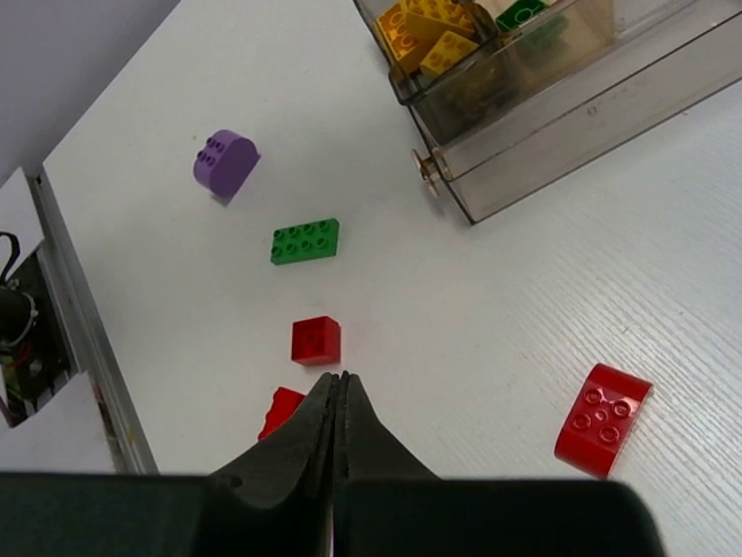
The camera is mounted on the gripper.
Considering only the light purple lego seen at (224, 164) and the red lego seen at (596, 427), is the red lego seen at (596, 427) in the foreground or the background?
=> the foreground
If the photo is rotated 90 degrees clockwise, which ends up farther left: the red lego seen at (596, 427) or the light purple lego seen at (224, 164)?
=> the red lego
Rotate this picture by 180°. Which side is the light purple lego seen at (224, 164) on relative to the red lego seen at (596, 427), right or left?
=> right
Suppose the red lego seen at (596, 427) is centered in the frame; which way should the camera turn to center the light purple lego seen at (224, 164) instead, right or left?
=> left
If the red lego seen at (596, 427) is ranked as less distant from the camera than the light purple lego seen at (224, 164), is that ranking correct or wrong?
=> correct
